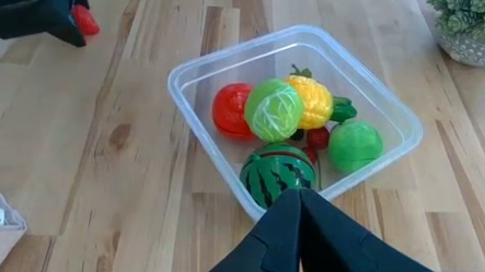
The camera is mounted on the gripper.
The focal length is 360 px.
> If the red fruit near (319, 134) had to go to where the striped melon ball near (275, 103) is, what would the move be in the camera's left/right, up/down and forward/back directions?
left by 4.7 cm / up by 2.3 cm / back by 7.6 cm
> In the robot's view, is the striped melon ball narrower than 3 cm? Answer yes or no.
no
